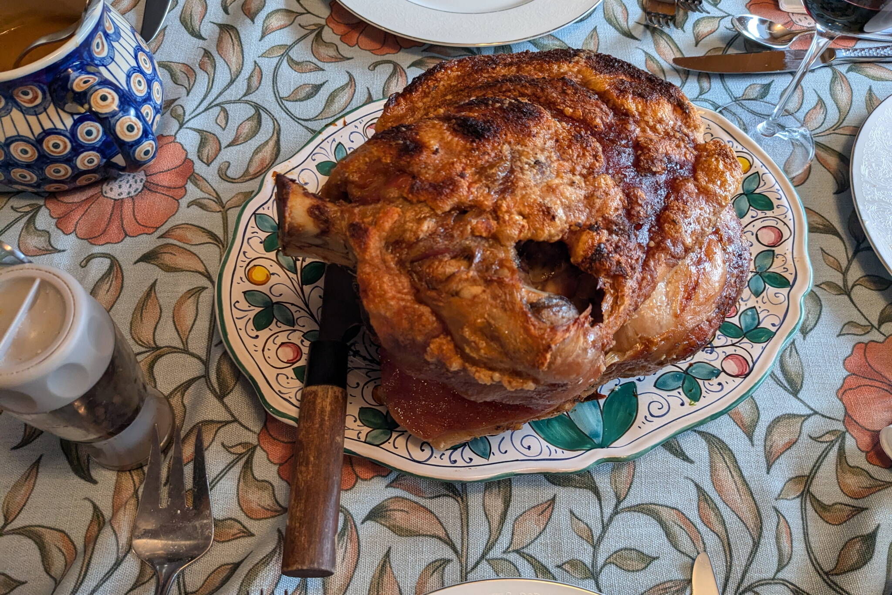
What is the direct line distance between the white ceramic serving platter near <554, 443> and the carving knife near <322, 435>?
15 cm.
Need to know if the silver spoon near <766, 31> is further from the camera than the carving knife near <322, 435>.
Yes.
distance camera the white ceramic serving platter near <554, 443>
50 cm.
How far does the camera sit from point <670, 135>?
48 cm.
Does point <424, 335> sit beyond the 20 cm mark from the camera?
Yes.
How big is the depth gap between point <92, 267> and point <413, 497>?
8 cm.
Give the 3D distance separating the silver spoon near <766, 31> and point <413, 497>.
54 cm.
